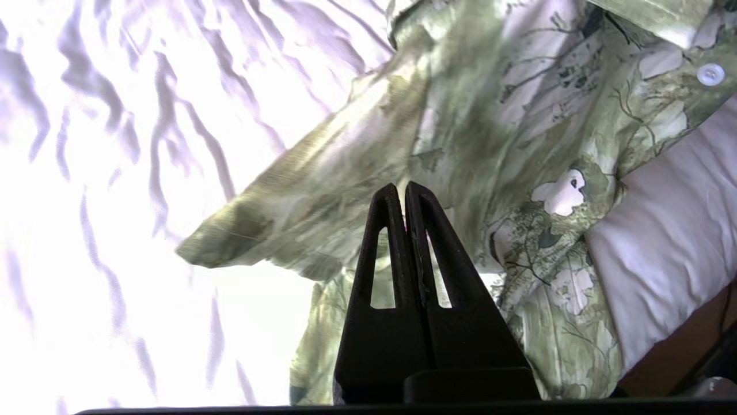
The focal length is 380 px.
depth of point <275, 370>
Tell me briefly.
Relative to the camera, point <275, 370> sits at a depth of 30.8 cm.
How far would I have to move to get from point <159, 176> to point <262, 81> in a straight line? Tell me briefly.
The segment joining point <159, 176> and point <262, 81> has a length of 14.4 cm.
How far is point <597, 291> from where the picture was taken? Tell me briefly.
Point <597, 291> appears at a camera distance of 37.0 cm.
